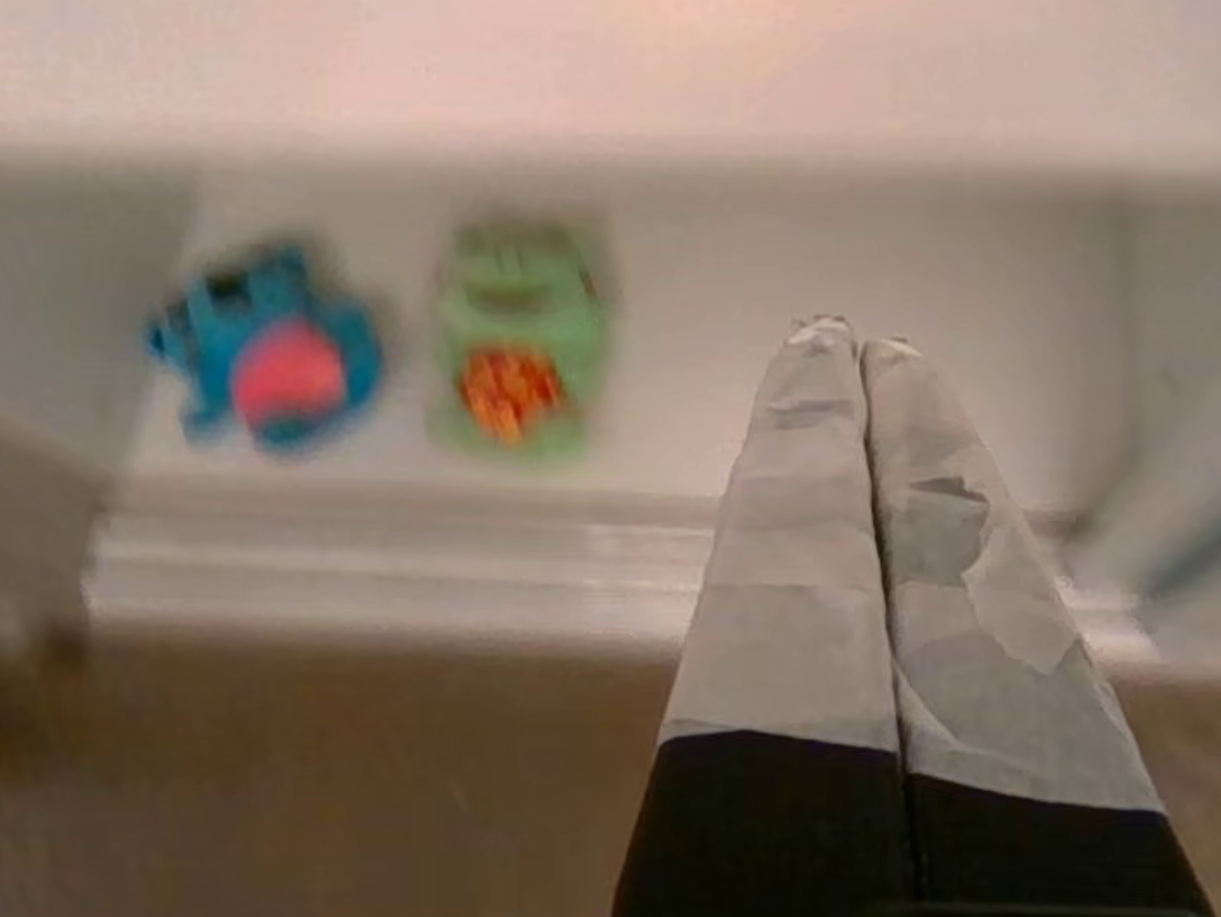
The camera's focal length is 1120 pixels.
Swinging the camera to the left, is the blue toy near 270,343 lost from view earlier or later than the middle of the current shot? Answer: later
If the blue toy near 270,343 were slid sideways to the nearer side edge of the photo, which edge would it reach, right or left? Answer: left
